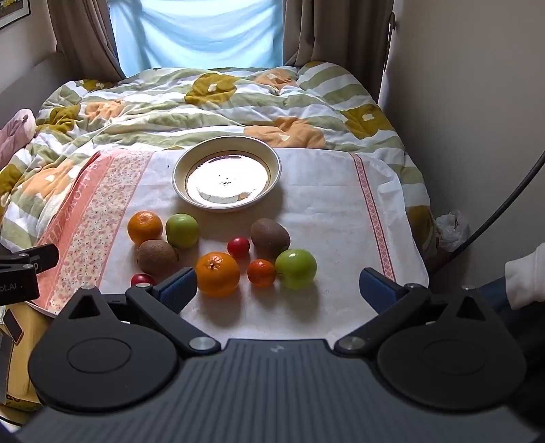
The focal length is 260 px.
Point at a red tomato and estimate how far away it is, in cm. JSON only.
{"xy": [239, 246], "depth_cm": 36.3}
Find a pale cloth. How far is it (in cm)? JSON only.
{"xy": [316, 200], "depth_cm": 45.3}
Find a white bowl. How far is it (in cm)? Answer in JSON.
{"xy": [228, 172], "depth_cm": 48.3}
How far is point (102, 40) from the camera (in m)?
1.052
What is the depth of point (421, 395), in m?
0.034
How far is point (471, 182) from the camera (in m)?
0.691
